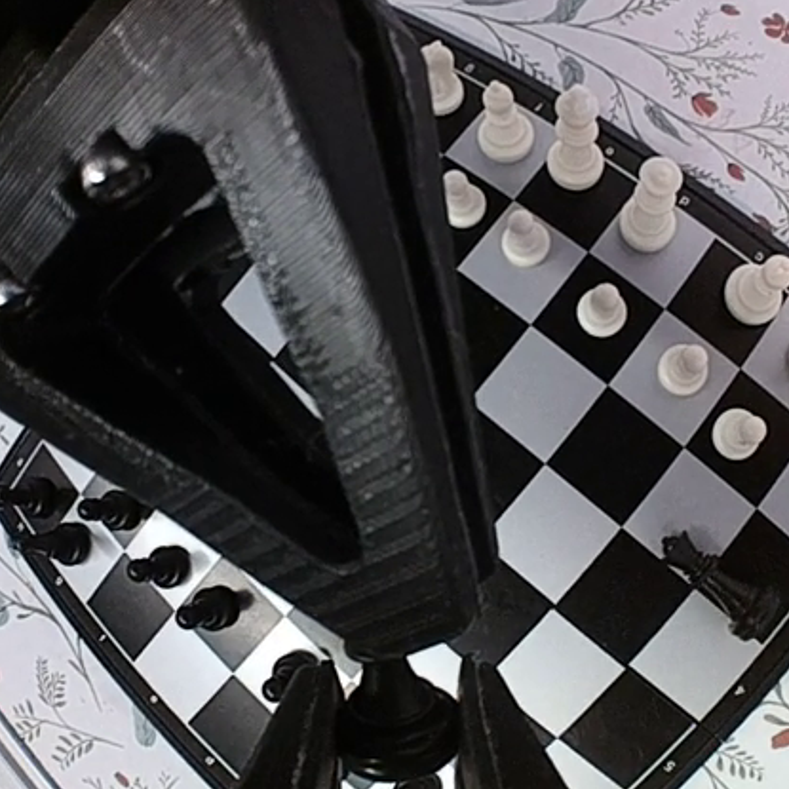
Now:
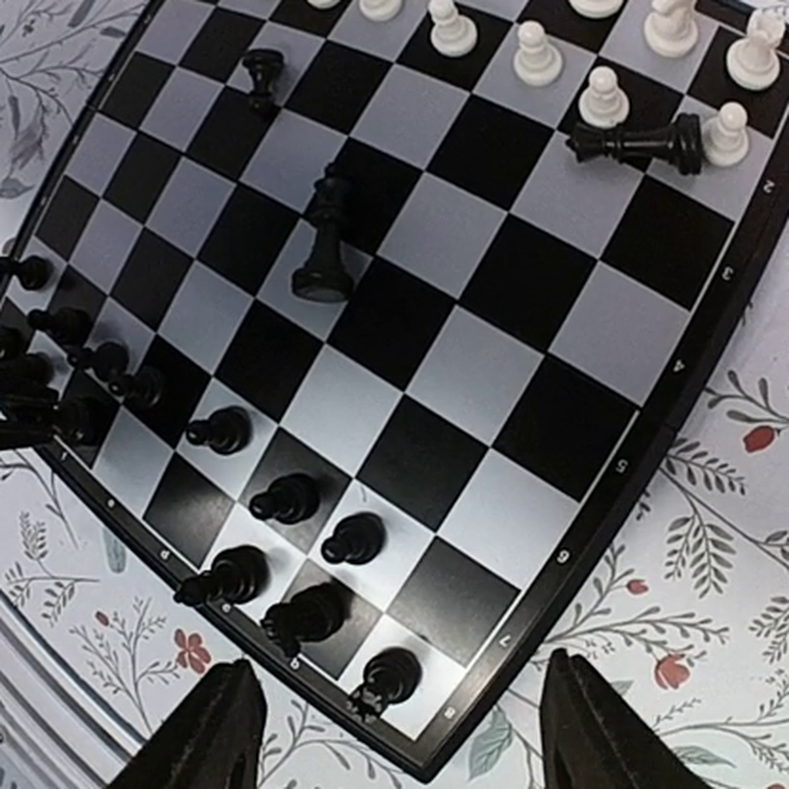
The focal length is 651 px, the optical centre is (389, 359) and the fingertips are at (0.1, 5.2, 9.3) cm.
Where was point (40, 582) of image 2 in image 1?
[54, 727]
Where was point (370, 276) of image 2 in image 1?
[474, 566]
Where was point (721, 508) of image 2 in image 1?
out of view
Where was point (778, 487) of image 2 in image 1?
out of view
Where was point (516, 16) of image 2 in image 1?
[667, 301]
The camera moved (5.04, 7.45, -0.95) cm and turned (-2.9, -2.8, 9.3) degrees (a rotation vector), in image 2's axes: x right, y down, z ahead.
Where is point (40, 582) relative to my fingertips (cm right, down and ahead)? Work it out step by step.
Match in image 1: (54, 727)
Lens distortion: too large to triangulate
Depth by eye ≈ 26.6 cm
Right of the camera ≈ -16.6 cm
Down from the camera ≈ 10.6 cm
Offset = (right, down, depth) - fingertips = (-16.6, 10.6, 26.6) - (0.1, 5.2, 9.3) = (-16.7, 5.4, 17.3) cm
Between the fingers? no
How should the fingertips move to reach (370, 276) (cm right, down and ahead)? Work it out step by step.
Match in image 1: (474, 566)
Lens distortion: small
Without the rotation = (474, 566) rotated by (2.9, 2.8, -9.3) degrees = (535, 513)
Disparity in y = 513 - 276 = 237 px
Pixels from centre = 513 - 359 = 154 px
Depth = (focal length · move down - pixels from centre · move ahead) / disparity = (651 · 7.45 - 154 · (-0.95)) / 237 = (4849.95 - (-146.3)) / 237 = 4996.25 / 237 = 21.1 cm
Right of the camera = (x - centre x) · depth / focal length = (370 - 389) · 21.1 / 651 = -0.6 cm
Down from the camera = (y - centre y) · depth / focal length = (276 - 359) · 21.1 / 651 = -2.7 cm
Offset = (right, down, depth) - fingertips = (-0.6, -2.7, 21.1) - (0.1, 5.2, 9.3) = (-0.7, -7.9, 11.8) cm
Between the fingers? no
